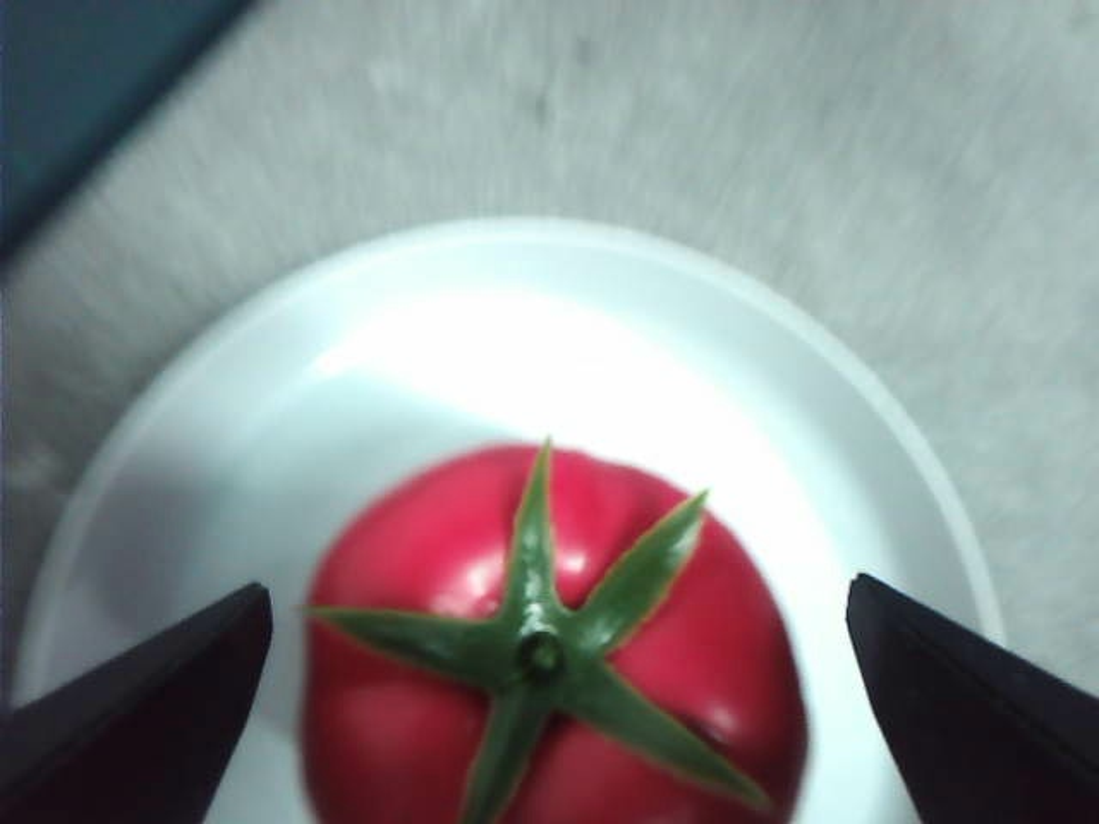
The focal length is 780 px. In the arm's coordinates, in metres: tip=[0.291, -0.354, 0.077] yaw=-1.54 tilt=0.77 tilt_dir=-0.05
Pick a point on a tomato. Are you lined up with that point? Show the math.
Tomato: at (550, 670)
Where the gripper would land, going straight down: (568, 600)
Error right in the image ≈ -0.004 m
Error up in the image ≈ -0.013 m
Image right, in the arm's axes = (cos(yaw), sin(yaw)) = (cos(-1.54), sin(-1.54)) = (0.031, -1.000)
Image up, in the arm's axes = (-sin(yaw), cos(yaw)) = (1.000, 0.031)
Move = error right * image right + error up * image up = -0.004 * (0.031, -1.000) + (-0.013) * (1.000, 0.031) = (-0.013, 0.004) m
Target = tip + move = (0.291, -0.354) + (-0.013, 0.004) = (0.278, -0.350) m
Length of the move = sqrt((-0.013)^2 + 0.004^2) = 0.014 m
Lined up (within 0.02 m)? 0.014 < 0.02, so yes
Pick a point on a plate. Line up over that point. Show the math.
Plate: at (206, 447)
Where the gripper would land, going straight down: (568, 600)
Error right in the image ≈ -0.073 m
Error up in the image ≈ 0.036 m
Image right, in the arm's axes = (cos(yaw), sin(yaw)) = (cos(-1.54), sin(-1.54)) = (0.031, -1.000)
Image up, in the arm's axes = (-sin(yaw), cos(yaw)) = (1.000, 0.031)
Move = error right * image right + error up * image up = -0.073 * (0.031, -1.000) + 0.036 * (1.000, 0.031) = (0.034, 0.074) m
Target = tip + move = (0.291, -0.354) + (0.034, 0.074) = (0.325, -0.280) m
Length of the move = sqrt(0.034^2 + 0.074^2) = 0.081 m
Already lined up (within 0.02 m)? 0.081 >= 0.02, so no
